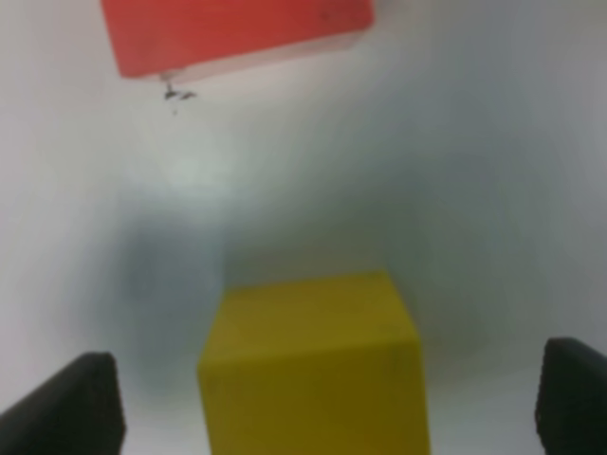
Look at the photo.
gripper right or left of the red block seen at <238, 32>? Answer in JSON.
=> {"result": "right"}
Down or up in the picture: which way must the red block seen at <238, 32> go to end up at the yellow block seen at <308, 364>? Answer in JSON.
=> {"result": "down"}
